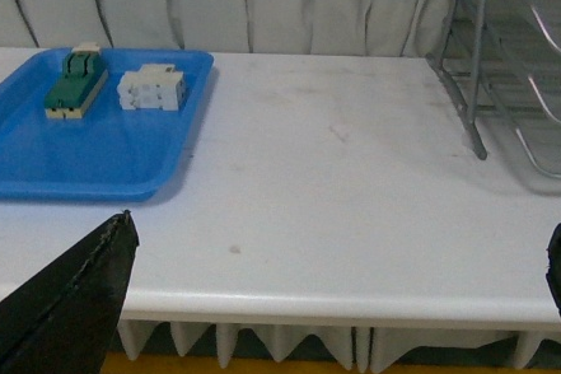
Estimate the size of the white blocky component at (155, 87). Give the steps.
Physical size ≈ 8.3 cm
Opposite edges: (117, 87), (185, 87)
Apparent size = 185 − 117 = 68 px
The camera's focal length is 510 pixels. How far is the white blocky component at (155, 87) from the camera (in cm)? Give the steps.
Distance from the camera = focal length × physical size / apparent size = 510 × 8.3 / 68 = 62.2 cm
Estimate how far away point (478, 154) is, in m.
0.577
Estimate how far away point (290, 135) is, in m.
0.614
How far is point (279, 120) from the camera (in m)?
0.642
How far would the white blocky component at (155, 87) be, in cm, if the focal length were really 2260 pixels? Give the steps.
Distance from the camera = focal length × physical size / apparent size = 2260 × 8.3 / 68 = 275.9 cm
